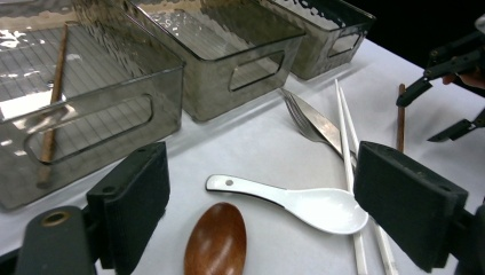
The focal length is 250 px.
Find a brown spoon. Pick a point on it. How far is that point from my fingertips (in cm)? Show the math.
Where the fingertips would meet: at (263, 154), depth ≈ 11.4 cm
Brown spoon: at (216, 244), depth ≈ 16.9 cm
Forward = object depth − fingertip depth = 16.9 − 11.4 = 5.5 cm
Right of the fingertips ≈ -2.7 cm
Down from the fingertips ≈ 6.5 cm
Distance = √(forward² + right² + down²) = √(5.5² + (-2.7)² + 6.5²) = 8.9 cm
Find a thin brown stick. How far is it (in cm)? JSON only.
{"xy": [47, 151], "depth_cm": 20.3}
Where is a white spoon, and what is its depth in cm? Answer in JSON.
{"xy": [325, 207], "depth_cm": 21.1}
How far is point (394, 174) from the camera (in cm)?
7.6
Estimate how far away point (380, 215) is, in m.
0.082
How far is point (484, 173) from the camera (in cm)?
30.3
